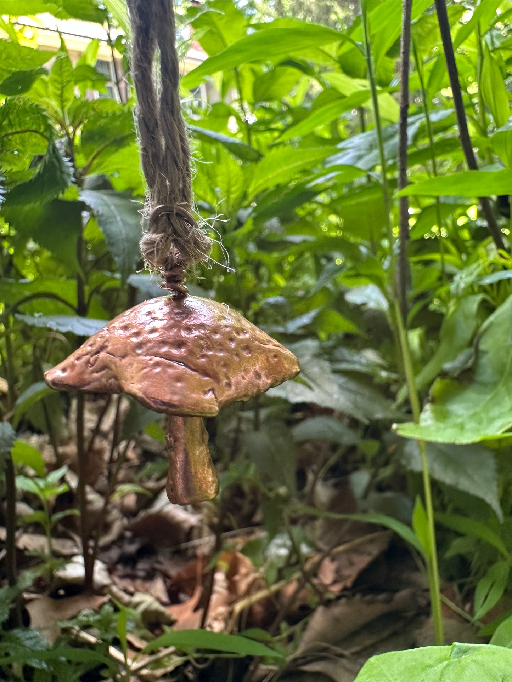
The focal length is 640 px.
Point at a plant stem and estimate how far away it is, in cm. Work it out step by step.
Pixel: (427, 486)
Edge pixels: (397, 303), (444, 642)
Size in pixels = √((444 - 397)² + (642 - 303)²) = 342 px
True size ≈ 16.7 cm
Depth = focal length × true size / size in pixels = 640 × 16.7 / 342 = 31.3 cm
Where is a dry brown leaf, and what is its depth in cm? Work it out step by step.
Pixel: (353, 616)
Edge pixels: (303, 634), (415, 593)
Size in pixels = √((415 - 303)² + (634 - 593)²) = 119 px
True size ≈ 7.2 cm
Depth = focal length × true size / size in pixels = 640 × 7.2 / 119 = 38.7 cm
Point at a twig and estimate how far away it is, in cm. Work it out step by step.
Pixel: (296, 576)
Edge pixels: (231, 615), (386, 531)
Size in pixels = √((386 - 231)² + (615 - 531)²) = 176 px
True size ≈ 11.5 cm
Depth = focal length × true size / size in pixels = 640 × 11.5 / 176 = 41.8 cm
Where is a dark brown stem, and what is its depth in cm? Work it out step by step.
Pixel: (83, 493)
Edge pixels: (79, 392), (89, 588)
Size in pixels = √((89 - 79)² + (588 - 392)²) = 196 px
True size ≈ 11.0 cm
Depth = focal length × true size / size in pixels = 640 × 11.0 / 196 = 35.9 cm
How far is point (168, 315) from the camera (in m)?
0.211
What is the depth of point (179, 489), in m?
0.215
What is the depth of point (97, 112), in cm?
30.1
